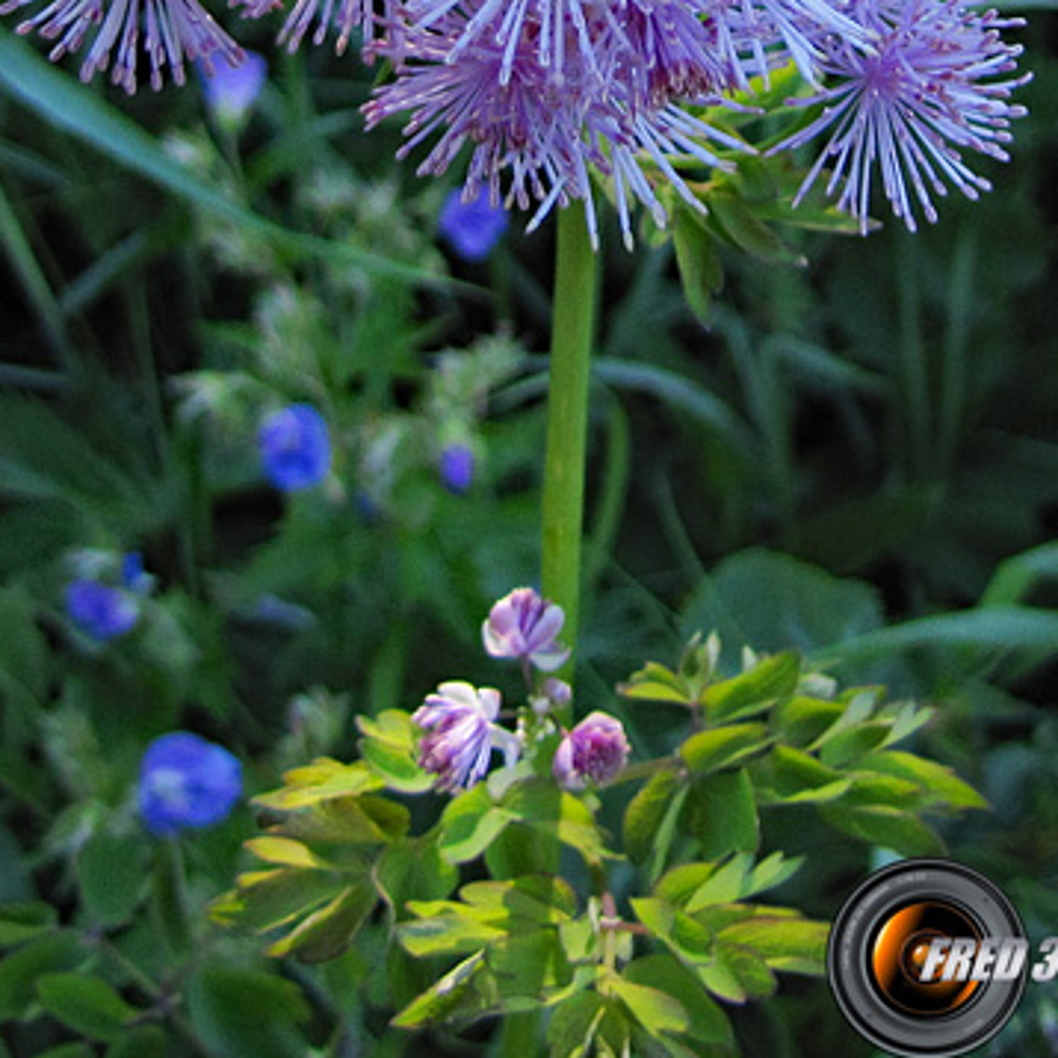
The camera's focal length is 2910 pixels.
Can you tell how far the green stem at 565,415 is from the camera? I need it in cm.
Answer:
20.3 cm
For this image, determine the depth of the unopened bud cluster at 480,707. I need it in cm.
Answer:
19.5 cm
the unopened bud cluster at 480,707, width
I need it in cm.
Answer:
1.2 cm
